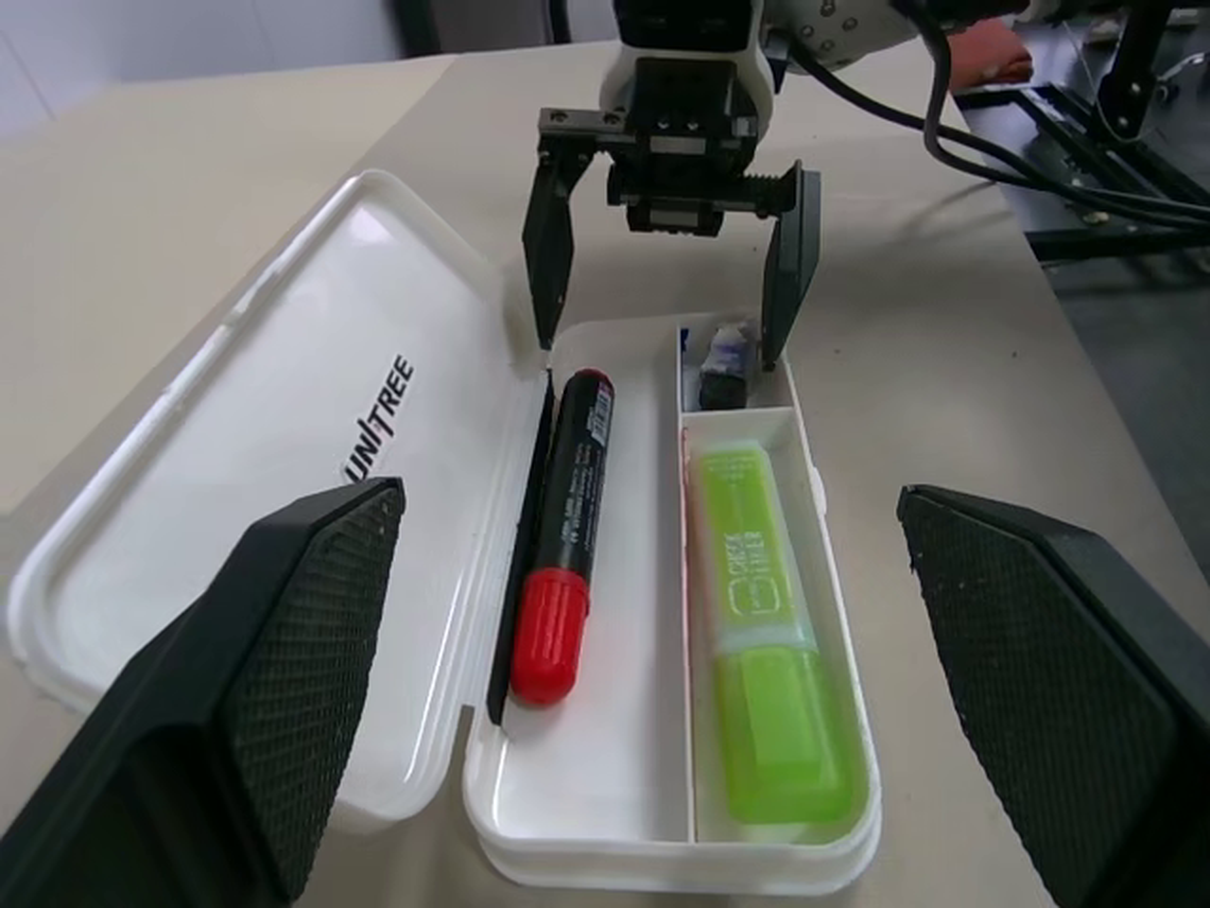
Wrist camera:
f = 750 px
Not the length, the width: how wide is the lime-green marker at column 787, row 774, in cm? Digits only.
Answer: 2.5
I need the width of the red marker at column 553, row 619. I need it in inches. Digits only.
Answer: 0.6
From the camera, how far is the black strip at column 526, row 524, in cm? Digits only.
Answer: 22.2
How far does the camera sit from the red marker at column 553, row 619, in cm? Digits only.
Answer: 19.1
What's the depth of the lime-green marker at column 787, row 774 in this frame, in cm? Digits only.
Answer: 15.5
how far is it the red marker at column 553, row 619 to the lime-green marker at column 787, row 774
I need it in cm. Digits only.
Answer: 6.8
